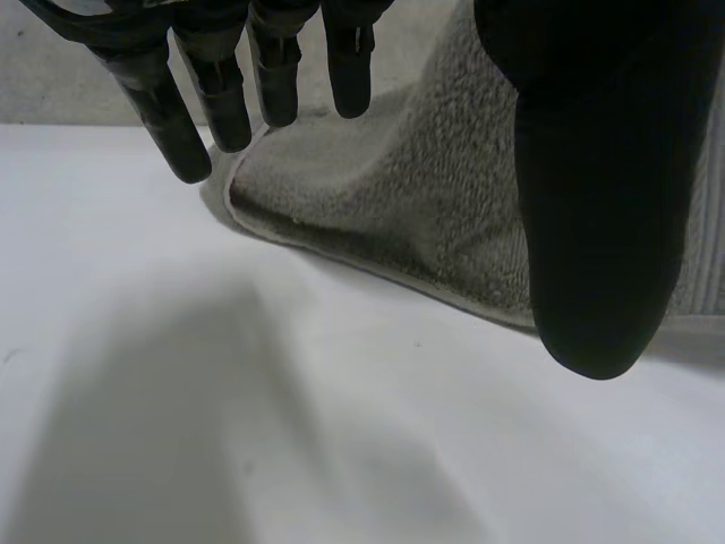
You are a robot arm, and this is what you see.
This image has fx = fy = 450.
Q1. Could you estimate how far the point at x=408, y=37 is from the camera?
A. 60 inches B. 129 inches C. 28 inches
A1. C. 28 inches

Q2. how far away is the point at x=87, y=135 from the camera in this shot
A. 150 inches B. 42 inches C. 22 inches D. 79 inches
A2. C. 22 inches

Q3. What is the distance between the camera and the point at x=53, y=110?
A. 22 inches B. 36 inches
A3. A. 22 inches

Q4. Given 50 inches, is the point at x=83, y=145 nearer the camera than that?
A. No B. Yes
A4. B. Yes

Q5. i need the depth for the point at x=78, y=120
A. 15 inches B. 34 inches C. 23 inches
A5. C. 23 inches

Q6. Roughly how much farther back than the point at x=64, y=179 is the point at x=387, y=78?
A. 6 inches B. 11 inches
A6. B. 11 inches

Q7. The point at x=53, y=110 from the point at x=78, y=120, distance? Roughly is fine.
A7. 1 inch.

